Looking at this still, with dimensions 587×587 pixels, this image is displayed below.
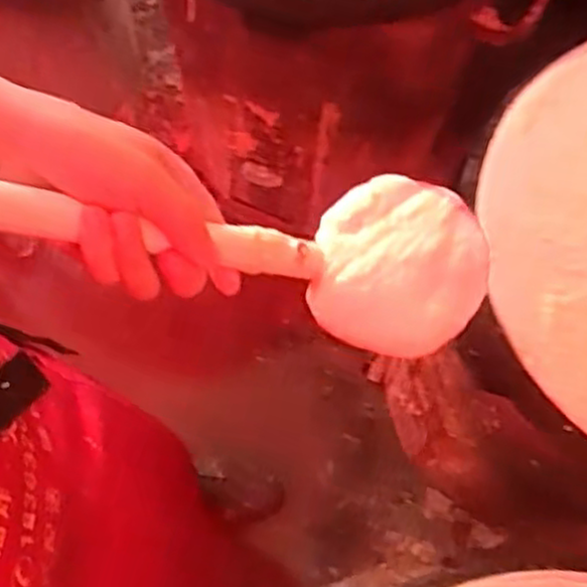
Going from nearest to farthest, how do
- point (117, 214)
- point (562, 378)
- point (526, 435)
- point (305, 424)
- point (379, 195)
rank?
point (117, 214) < point (379, 195) < point (562, 378) < point (526, 435) < point (305, 424)

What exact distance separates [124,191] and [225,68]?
0.471 m

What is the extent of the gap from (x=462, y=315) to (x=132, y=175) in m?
0.208

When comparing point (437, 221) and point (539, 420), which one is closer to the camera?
point (437, 221)

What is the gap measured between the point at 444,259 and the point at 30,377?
0.258 metres

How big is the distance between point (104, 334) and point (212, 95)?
649 mm

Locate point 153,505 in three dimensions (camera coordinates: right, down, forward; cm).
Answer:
(-12.9, 19.6, 68.3)

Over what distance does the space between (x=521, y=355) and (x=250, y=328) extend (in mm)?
862

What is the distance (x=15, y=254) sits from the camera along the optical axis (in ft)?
4.463

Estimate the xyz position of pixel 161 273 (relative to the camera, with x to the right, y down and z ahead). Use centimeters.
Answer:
(-6.4, -1.0, 36.5)

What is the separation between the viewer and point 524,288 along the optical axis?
552 mm

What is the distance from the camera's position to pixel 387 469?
50.60 inches

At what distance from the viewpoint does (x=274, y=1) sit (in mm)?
634

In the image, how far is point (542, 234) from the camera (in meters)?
0.563

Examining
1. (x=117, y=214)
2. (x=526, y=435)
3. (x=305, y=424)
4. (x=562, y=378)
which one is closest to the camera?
(x=117, y=214)

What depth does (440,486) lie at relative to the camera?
3.123 feet

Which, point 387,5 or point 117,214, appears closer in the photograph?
point 117,214

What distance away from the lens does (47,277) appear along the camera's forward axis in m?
1.364

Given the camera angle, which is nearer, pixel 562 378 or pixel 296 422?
pixel 562 378

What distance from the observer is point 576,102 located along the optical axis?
1.979ft

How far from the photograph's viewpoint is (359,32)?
0.634 meters

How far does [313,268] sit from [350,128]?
402 millimetres

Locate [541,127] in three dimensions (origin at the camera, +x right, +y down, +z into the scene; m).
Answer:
(0.188, -0.126, 0.594)
